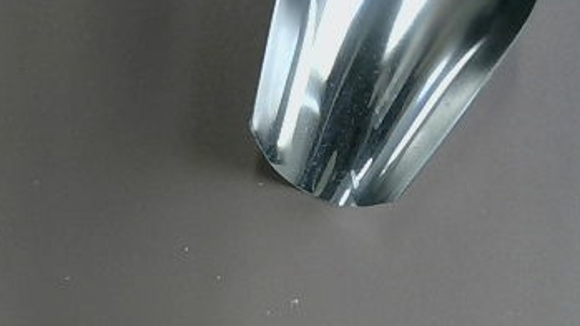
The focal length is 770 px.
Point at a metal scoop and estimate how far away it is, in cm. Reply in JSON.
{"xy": [398, 29], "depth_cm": 31.4}
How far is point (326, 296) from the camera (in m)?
0.338
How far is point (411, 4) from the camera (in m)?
0.311
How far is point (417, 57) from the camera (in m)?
0.313
